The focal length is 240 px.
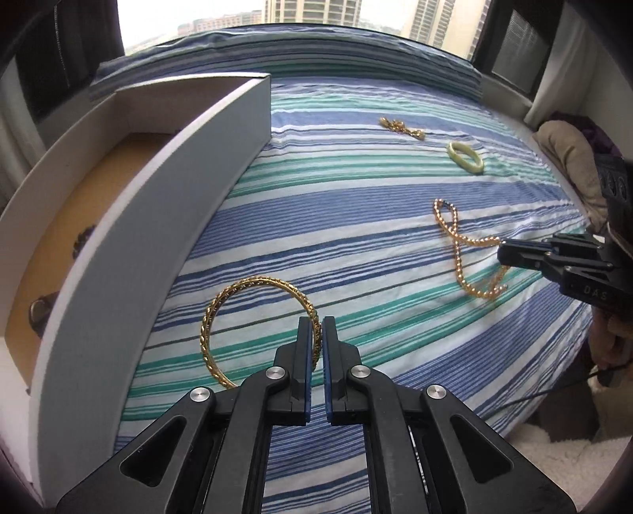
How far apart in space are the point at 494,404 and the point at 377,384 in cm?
21.2

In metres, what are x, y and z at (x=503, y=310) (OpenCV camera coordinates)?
(0.218, 0.055, 0.215)

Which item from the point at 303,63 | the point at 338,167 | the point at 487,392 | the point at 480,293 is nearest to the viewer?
the point at 487,392

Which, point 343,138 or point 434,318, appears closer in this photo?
point 434,318

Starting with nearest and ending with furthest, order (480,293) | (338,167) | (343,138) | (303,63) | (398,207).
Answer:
(480,293) < (398,207) < (338,167) < (343,138) < (303,63)

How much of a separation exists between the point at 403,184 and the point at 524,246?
0.179 m

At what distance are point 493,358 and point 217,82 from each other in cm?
45.2

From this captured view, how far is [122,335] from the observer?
13.7 centimetres

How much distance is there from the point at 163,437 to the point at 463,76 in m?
0.997

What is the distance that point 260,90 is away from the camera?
22.6cm

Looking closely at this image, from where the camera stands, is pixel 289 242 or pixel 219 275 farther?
pixel 289 242

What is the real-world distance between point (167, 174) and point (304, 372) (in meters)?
0.161

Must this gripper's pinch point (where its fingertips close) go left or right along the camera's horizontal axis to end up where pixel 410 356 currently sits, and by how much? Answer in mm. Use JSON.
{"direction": "right", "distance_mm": 83}

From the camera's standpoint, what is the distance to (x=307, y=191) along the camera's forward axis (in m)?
0.269

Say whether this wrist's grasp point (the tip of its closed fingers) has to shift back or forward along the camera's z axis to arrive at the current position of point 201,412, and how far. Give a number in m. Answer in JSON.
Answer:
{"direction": "back", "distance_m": 0.077}

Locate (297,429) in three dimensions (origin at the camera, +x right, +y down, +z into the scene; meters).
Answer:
(-0.013, 0.127, 0.153)

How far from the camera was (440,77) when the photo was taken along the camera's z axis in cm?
52.8

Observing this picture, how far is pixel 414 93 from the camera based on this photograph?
0.495 meters

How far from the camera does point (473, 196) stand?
0.993 ft

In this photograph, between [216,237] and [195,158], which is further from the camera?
[216,237]

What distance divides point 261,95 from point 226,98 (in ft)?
0.205

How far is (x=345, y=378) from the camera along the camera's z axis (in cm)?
7.5

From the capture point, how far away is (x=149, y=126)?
309mm

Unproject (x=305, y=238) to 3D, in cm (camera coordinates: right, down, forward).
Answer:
(-0.8, -2.3, 23.6)

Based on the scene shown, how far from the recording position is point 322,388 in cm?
17.0

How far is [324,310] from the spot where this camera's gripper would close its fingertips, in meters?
0.073

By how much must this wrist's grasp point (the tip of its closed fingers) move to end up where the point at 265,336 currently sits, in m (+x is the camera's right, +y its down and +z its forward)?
(-0.039, 0.025, 0.056)
